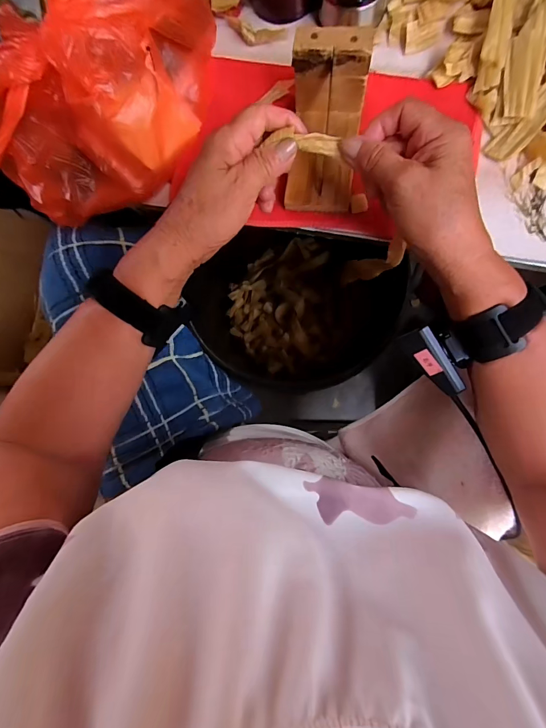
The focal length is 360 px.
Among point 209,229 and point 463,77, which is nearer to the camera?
point 209,229

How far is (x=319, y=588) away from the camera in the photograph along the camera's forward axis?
183mm

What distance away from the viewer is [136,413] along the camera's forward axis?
0.408 metres

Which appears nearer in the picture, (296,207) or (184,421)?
(296,207)

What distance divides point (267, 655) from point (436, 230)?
254 millimetres

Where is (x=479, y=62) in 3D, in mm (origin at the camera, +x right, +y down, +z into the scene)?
(180, -262, 312)

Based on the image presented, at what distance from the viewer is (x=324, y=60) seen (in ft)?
0.898

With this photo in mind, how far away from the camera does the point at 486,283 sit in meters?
0.245

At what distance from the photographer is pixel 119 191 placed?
34.9 cm

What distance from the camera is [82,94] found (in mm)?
274

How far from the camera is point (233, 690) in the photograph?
13.1cm

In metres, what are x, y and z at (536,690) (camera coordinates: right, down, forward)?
(0.113, 0.140, 0.153)

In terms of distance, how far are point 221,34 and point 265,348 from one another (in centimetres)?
43.0

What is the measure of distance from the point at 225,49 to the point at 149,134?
5.89 inches

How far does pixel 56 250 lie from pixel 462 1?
461 millimetres

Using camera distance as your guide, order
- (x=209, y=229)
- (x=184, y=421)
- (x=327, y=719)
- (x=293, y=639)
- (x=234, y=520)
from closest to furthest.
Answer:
(x=327, y=719) < (x=293, y=639) < (x=234, y=520) < (x=209, y=229) < (x=184, y=421)

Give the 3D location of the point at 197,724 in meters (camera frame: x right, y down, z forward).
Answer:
(-0.026, 0.123, 0.122)

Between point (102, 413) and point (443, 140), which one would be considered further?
point (102, 413)

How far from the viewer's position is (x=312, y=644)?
15.6cm

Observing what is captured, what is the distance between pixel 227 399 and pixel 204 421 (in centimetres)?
6.0

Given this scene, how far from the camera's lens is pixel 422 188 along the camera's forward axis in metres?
0.235

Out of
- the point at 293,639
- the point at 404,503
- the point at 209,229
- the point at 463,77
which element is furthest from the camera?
the point at 463,77

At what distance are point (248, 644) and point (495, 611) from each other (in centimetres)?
12.7
